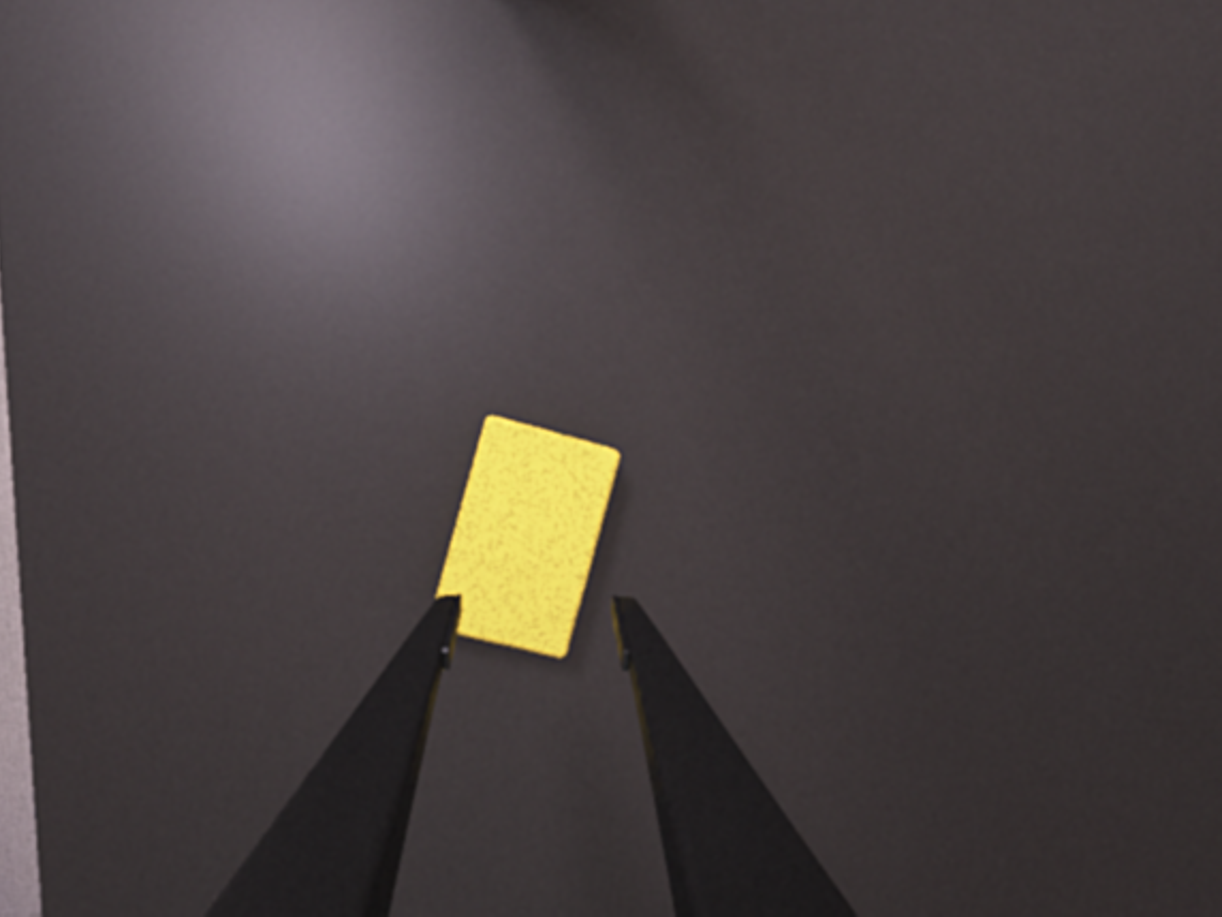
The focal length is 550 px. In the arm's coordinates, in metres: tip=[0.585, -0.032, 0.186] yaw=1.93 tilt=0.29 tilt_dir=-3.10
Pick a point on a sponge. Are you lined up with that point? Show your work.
Sponge: at (526, 535)
Where the gripper would land: (520, 532)
Offset right in the image ~ 0.003 m
Offset up in the image ~ -0.001 m
Image right, in the arm's axes = (cos(yaw), sin(yaw)) = (cos(1.93), sin(1.93)) = (-0.352, 0.936)
Image up, in the arm's axes = (-sin(yaw), cos(yaw)) = (-0.936, -0.352)
Move = offset right * image right + offset up * image up = 0.003 * (-0.352, 0.936) + (-0.001) * (-0.936, -0.352) = (0.000, 0.003) m
New position = tip + move = (0.585, -0.032) + (0.000, 0.003) = (0.585, -0.029) m
Distance to move = sqrt(0.000**2 + 0.003**2) = 0.003 m
Lined up (within 0.02 m)? 0.003 < 0.02, so yes
